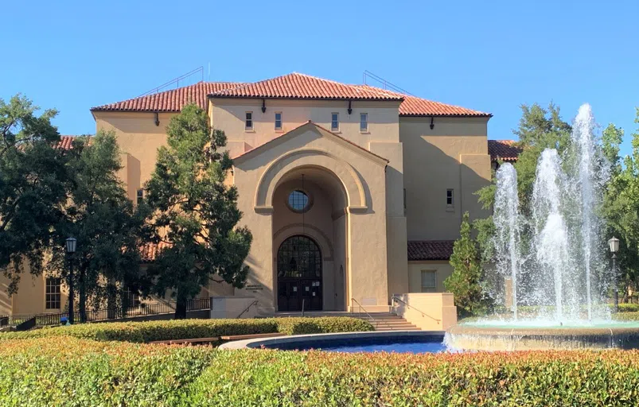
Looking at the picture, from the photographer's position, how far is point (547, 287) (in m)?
38.1

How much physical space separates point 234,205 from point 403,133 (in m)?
14.6

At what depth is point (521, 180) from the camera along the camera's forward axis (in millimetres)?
36781

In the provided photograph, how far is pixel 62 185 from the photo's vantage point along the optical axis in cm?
2992

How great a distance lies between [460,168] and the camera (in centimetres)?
4225

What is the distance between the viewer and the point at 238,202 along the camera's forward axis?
34.4 metres

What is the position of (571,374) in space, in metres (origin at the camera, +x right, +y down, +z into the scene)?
(3.13, 2.12, 8.90)

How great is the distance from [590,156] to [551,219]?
9.47 feet

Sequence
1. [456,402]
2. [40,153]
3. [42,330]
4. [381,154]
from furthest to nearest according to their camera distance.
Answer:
[381,154] → [40,153] → [42,330] → [456,402]

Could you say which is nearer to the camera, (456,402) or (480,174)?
(456,402)

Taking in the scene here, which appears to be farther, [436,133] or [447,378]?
[436,133]

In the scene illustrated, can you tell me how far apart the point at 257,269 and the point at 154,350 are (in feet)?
75.2

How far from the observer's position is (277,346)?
64.4 feet

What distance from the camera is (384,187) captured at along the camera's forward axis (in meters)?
35.8

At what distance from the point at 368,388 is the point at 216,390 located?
2.15m

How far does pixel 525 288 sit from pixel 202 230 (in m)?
18.6

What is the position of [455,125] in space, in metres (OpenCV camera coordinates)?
(8.08, -4.60, 42.62)

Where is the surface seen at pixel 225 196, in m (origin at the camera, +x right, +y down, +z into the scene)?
(-4.08, -0.29, 31.22)

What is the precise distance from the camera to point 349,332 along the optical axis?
78.4 feet

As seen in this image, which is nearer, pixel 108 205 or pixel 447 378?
pixel 447 378

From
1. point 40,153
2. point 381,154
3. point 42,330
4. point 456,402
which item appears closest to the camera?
point 456,402

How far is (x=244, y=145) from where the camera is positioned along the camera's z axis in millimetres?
37094

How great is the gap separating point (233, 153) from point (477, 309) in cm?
1435
